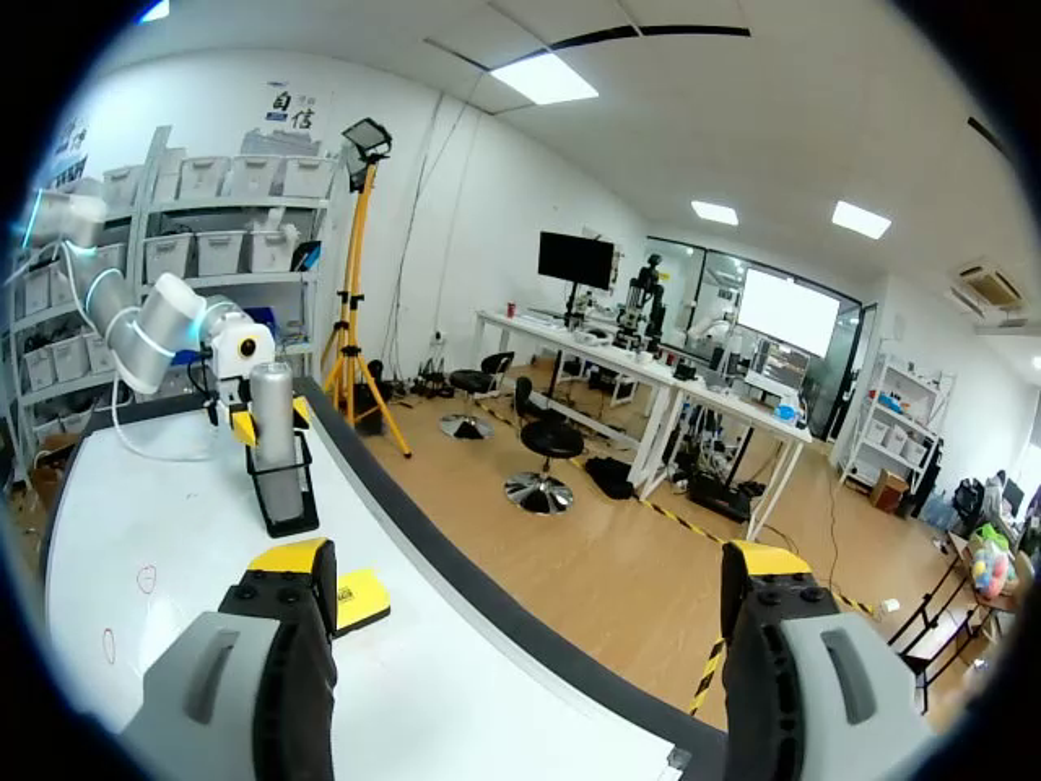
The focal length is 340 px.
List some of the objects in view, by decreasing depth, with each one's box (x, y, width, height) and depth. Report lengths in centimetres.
1. black stool: [439, 351, 75, 88], 234.1 cm
2. black monitor: [538, 231, 75, 59], 229.4 cm
3. yellow tripod: [320, 161, 92, 296], 185.7 cm
4. white desk: [470, 311, 205, 175], 172.3 cm
5. black stool: [504, 377, 80, 137], 165.1 cm
6. white screen: [738, 268, 101, 88], 153.9 cm
7. white storage bin: [250, 231, 46, 42], 128.7 cm
8. white desk: [639, 381, 173, 159], 126.2 cm
9. white storage bin: [283, 156, 50, 43], 125.4 cm

